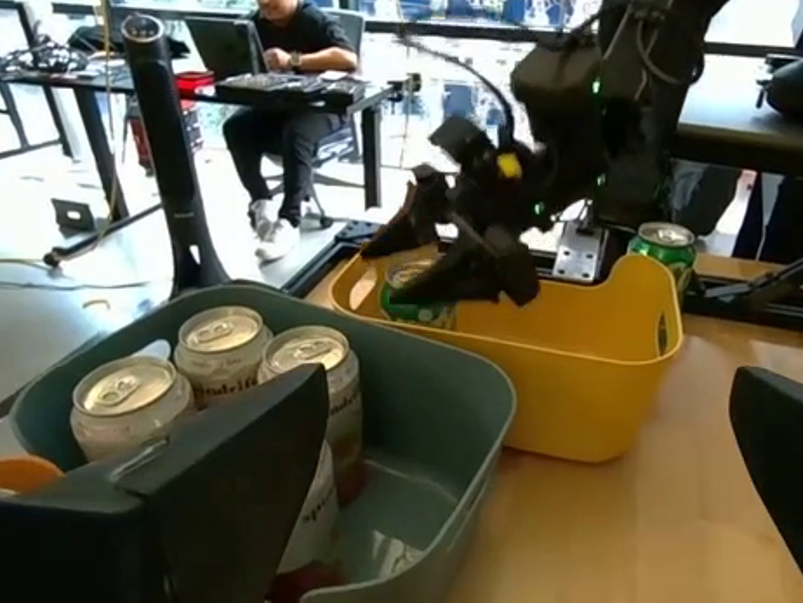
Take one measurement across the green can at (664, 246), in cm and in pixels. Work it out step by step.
True size: about 6.7 cm
Edges: (640, 226), (692, 269)
Size in the image = sqrt((692 - 640)^2 + (269 - 226)^2) = 67 px
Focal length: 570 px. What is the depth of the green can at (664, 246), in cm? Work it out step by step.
Distance from the camera = focal length * true size / size in the image = 570 * 6.7 / 67 = 57.0 cm
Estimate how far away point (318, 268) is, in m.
0.69
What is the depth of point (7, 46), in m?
3.40
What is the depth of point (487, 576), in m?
0.37
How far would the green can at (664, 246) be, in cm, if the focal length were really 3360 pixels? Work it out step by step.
Distance from the camera = focal length * true size / size in the image = 3360 * 6.7 / 67 = 336.0 cm
